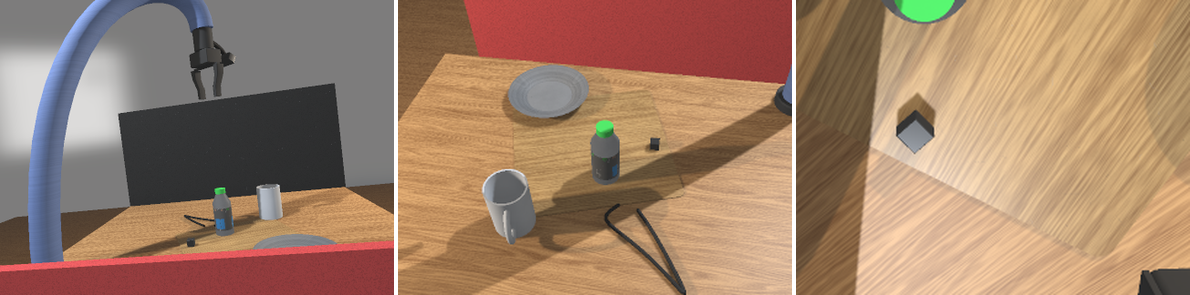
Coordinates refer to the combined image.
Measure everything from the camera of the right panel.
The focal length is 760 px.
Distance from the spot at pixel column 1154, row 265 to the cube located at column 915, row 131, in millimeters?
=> about 217 mm
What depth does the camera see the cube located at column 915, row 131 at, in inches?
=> about 19.8 in
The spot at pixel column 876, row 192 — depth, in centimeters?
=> about 54.2 cm
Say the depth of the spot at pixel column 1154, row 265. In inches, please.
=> about 23.1 in
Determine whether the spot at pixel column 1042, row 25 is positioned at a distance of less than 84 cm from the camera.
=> yes
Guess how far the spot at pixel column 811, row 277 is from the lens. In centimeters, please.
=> about 56.5 cm
